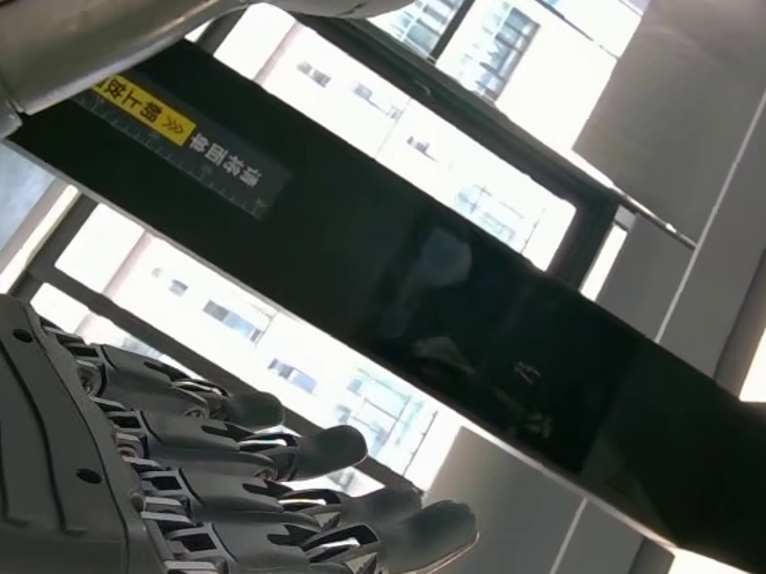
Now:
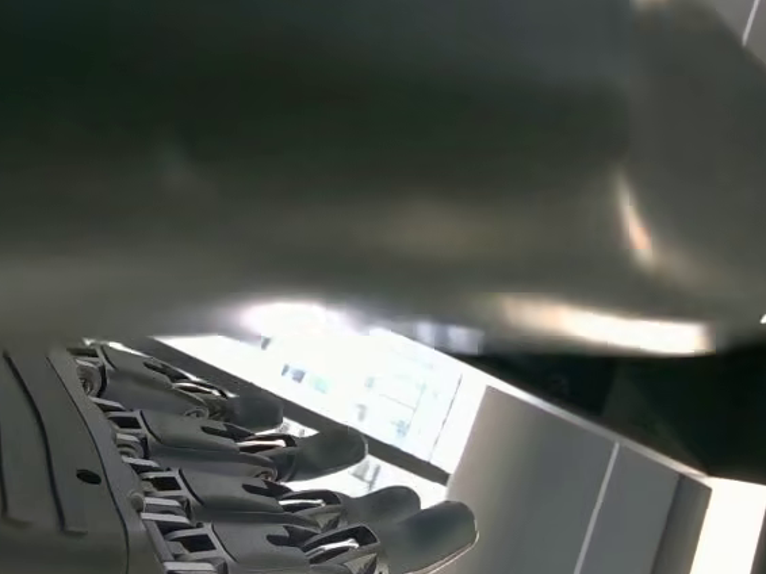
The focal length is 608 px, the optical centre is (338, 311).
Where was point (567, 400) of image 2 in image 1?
[546, 454]
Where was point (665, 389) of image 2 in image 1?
[644, 455]
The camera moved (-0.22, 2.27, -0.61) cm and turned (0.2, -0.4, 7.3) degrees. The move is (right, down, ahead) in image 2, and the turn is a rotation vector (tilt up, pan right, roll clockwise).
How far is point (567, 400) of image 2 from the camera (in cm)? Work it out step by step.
Same point in image 1: (546, 454)
Lens distortion: small
Corrected for the turn = (546, 454) rotated by (-0.2, 0.4, -7.3) degrees = (568, 429)
Shift in y = 429 - 400 = 29 px
Pixels from centre = 429 - 311 = 118 px
Depth = (focal length * move down - pixels from centre * move ahead) / shift = (608 * 2.27 - 118 * (-0.61)) / 29 = (1380.16 - (-71.98)) / 29 = 1452.14 / 29 = 50.1 cm
